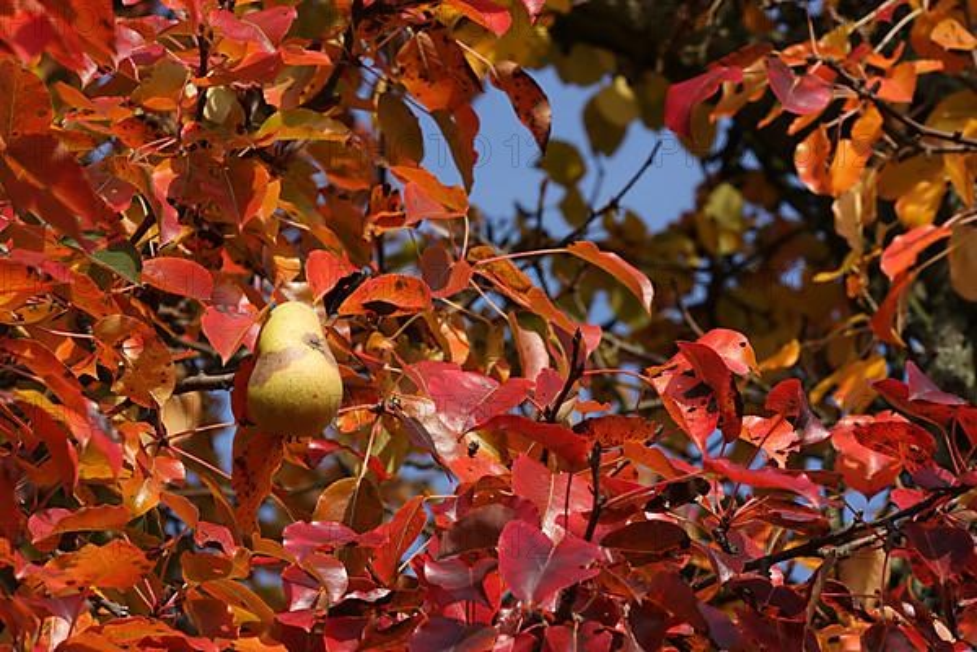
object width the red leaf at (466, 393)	4 centimeters
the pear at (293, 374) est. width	5 centimeters
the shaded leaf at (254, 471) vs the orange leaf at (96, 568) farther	the shaded leaf
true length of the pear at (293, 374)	8 centimeters
